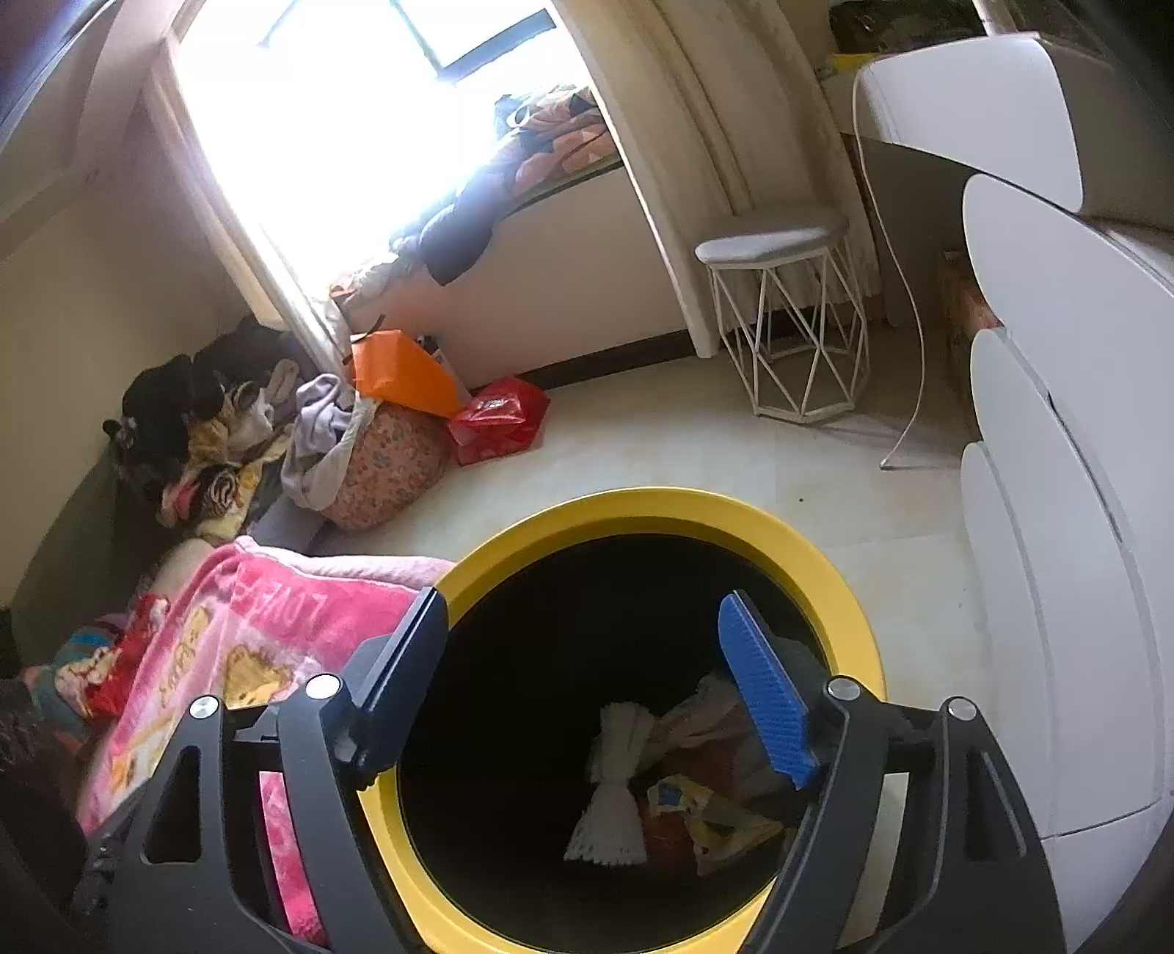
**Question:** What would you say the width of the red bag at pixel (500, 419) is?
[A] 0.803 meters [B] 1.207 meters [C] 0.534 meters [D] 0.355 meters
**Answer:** D

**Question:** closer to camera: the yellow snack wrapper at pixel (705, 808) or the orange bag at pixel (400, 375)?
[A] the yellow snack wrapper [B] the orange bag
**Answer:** A

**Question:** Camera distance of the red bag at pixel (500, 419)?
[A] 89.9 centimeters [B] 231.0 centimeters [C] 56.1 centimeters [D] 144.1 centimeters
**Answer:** D

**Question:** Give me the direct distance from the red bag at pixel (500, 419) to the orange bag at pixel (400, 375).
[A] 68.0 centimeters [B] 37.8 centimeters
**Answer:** B

